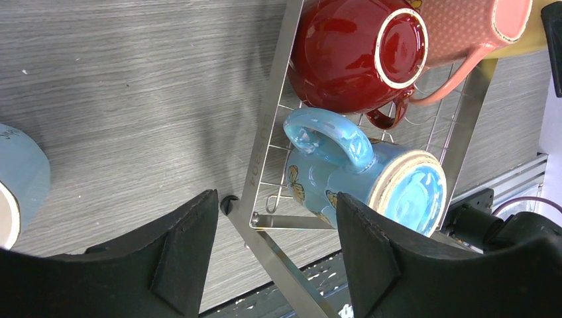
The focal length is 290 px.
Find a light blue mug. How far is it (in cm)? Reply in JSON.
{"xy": [389, 173], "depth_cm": 19.0}
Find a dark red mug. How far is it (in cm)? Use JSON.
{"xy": [360, 54], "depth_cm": 20.5}
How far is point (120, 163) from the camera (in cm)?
26.2
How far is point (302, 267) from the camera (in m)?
0.394
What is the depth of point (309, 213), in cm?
37.5
